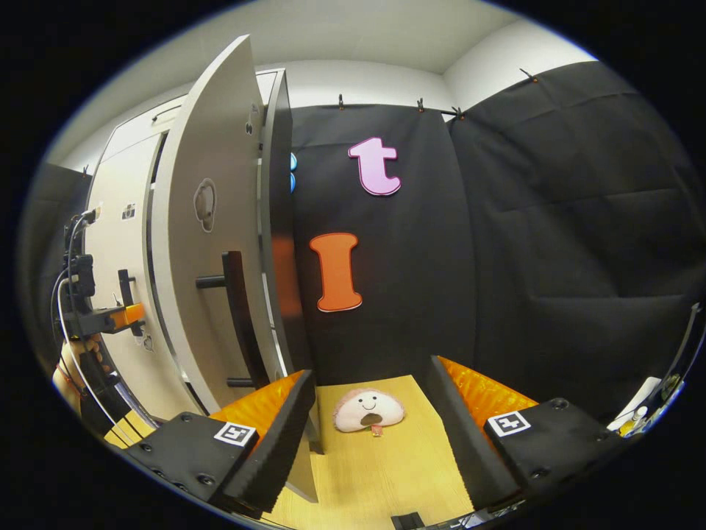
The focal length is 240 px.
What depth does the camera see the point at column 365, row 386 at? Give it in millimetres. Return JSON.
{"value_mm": 839}

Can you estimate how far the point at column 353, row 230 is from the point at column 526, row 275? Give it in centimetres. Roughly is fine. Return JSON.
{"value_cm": 73}

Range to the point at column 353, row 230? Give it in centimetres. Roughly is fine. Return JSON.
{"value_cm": 90}

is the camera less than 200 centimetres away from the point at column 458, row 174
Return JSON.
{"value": true}

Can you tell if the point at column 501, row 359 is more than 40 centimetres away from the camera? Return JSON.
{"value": true}

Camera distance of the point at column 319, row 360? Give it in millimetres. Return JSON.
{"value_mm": 900}

